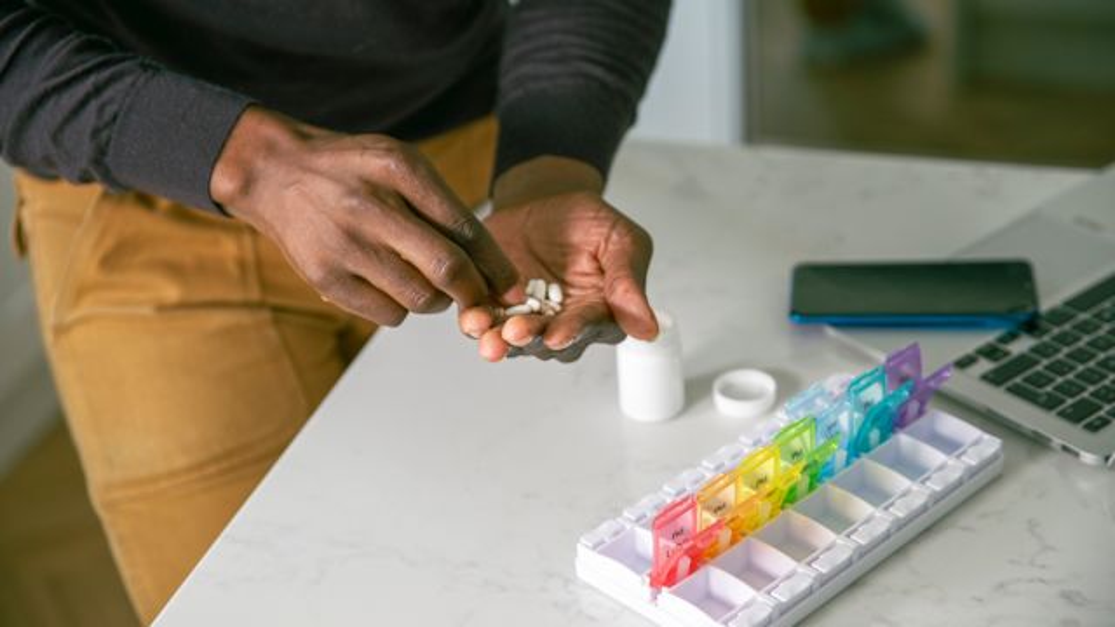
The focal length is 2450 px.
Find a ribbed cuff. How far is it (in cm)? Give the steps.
Location: (173, 136)
Edge pixels: (141, 190), (204, 82)
Size in the image = √((204 − 141)² + (190 − 82)²) = 125 px
Real size ≈ 7.5 cm
Depth = focal length × real size / size in the image = 2450 × 7.5 / 125 = 147.0 cm
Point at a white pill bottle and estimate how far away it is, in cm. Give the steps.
Location: (652, 373)
Edge pixels: (645, 420), (659, 312)
Size in the image = √((659 − 645)² + (420 − 312)²) = 109 px
Real size ≈ 6.6 cm
Depth = focal length × real size / size in the image = 2450 × 6.6 / 109 = 148.3 cm
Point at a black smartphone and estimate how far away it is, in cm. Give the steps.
Location: (915, 293)
Edge pixels: (791, 295), (1035, 293)
Size in the image = √((1035 − 791)² + (295 − 293)²) = 244 px
Real size ≈ 15.8 cm
Depth = focal length × real size / size in the image = 2450 × 15.8 / 244 = 158.6 cm
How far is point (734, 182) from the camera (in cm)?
179.0
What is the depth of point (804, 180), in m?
1.782
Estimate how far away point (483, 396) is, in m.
1.543
